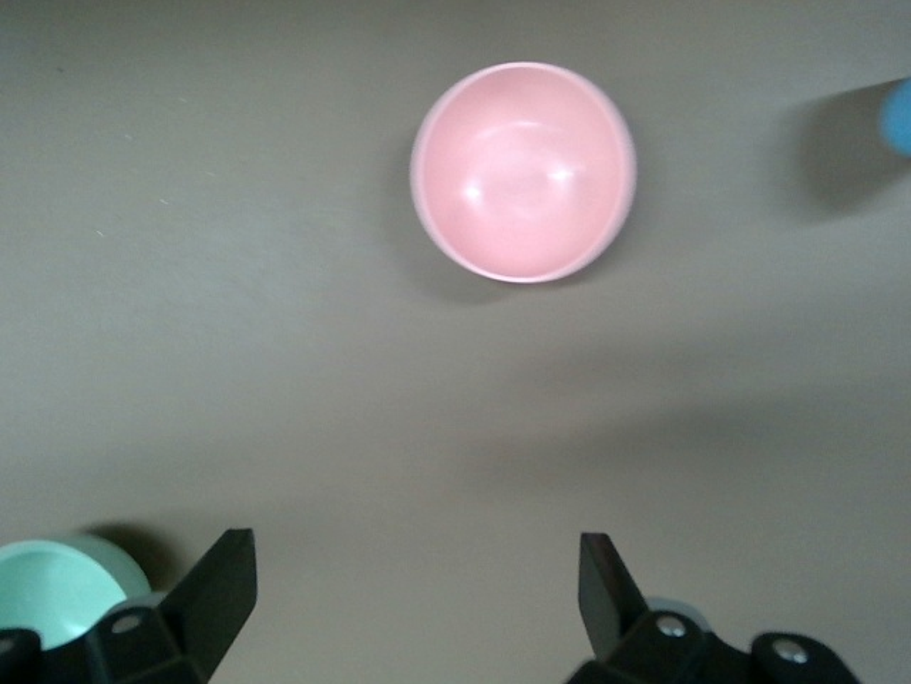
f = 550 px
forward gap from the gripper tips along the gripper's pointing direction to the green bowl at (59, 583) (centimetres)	26.5
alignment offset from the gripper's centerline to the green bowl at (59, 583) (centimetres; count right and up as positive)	(-31.1, -16.6)
